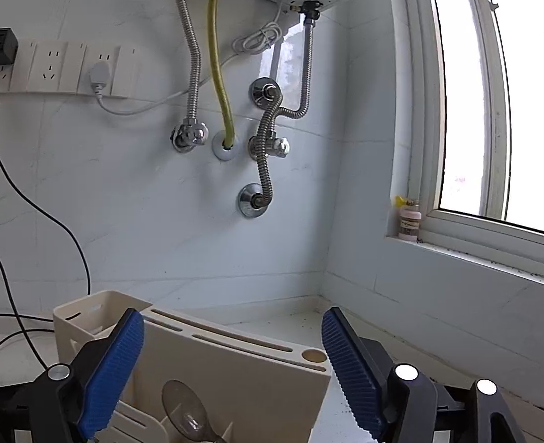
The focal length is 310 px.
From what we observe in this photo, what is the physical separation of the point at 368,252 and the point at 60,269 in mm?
571

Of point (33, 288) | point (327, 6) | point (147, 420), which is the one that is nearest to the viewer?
point (147, 420)

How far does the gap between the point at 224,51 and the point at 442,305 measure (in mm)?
579

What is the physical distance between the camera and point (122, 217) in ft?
1.455

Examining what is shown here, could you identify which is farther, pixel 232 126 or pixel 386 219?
pixel 386 219

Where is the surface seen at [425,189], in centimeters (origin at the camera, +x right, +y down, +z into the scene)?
(31.7, -6.8, 56.9)

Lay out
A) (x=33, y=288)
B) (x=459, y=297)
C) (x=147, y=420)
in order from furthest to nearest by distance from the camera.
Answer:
(x=459, y=297), (x=33, y=288), (x=147, y=420)

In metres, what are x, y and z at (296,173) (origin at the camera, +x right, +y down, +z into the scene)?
(0.050, -0.097, 0.613)

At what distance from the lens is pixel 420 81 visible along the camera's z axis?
555mm

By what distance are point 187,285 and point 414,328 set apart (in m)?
0.427

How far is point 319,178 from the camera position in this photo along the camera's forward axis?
2.129ft

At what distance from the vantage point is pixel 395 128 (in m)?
0.551

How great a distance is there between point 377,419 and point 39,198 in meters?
0.489

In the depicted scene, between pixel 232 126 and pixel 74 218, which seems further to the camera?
pixel 232 126

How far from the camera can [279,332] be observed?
569 mm

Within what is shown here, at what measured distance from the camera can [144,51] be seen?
40.8 cm

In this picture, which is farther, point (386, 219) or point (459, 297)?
point (386, 219)

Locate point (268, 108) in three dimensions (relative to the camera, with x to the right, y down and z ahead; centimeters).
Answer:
(-0.2, -18.2, 47.0)

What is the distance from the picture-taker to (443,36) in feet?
1.697

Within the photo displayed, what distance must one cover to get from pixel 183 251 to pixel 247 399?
357 mm

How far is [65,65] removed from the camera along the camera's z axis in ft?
1.104

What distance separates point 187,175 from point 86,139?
6.99 inches

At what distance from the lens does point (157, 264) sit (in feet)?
1.601
